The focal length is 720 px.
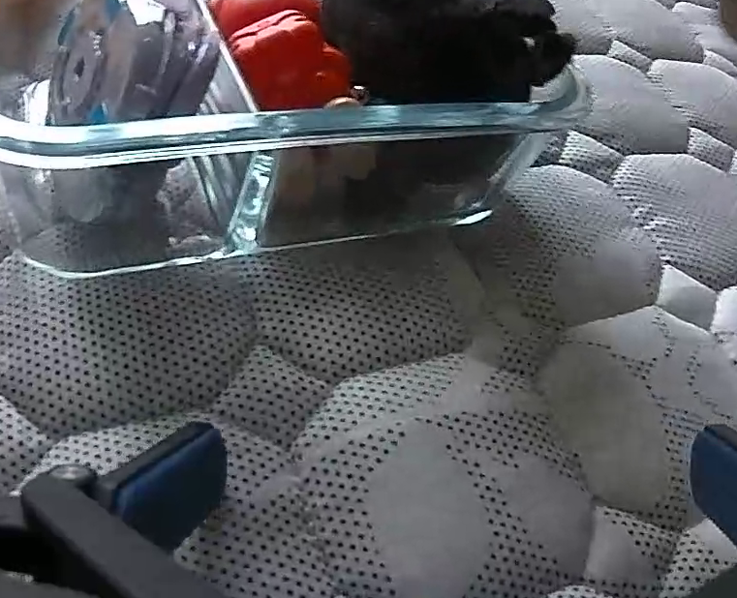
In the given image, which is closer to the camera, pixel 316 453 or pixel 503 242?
pixel 316 453

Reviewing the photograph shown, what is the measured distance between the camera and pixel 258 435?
17.5 cm

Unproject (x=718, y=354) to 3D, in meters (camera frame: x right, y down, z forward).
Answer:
(0.112, 0.019, 0.214)

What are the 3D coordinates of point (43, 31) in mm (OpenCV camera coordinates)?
(-133, -103, 254)

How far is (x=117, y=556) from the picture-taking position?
0.080 m

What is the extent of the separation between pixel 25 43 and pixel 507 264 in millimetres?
202

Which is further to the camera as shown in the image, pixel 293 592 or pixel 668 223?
pixel 668 223

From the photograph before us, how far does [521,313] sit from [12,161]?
0.481 ft

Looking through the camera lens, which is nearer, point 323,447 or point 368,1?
point 323,447

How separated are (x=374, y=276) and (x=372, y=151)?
39 mm

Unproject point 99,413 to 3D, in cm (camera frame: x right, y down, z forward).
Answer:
(-6.6, 2.8, 16.7)

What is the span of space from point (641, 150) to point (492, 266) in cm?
10.6

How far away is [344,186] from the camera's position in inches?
7.81

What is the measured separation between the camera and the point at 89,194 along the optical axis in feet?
0.545

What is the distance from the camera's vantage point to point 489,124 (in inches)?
7.33

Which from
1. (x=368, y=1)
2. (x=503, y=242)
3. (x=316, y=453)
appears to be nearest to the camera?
(x=316, y=453)

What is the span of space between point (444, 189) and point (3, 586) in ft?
0.563

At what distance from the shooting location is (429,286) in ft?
0.697

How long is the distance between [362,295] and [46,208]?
0.091 meters

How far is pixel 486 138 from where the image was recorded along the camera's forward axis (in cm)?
19.7

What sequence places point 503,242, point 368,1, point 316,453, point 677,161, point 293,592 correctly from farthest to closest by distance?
point 677,161 → point 503,242 → point 368,1 → point 316,453 → point 293,592

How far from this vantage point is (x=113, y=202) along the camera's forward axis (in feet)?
0.562

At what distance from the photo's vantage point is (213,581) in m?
0.145
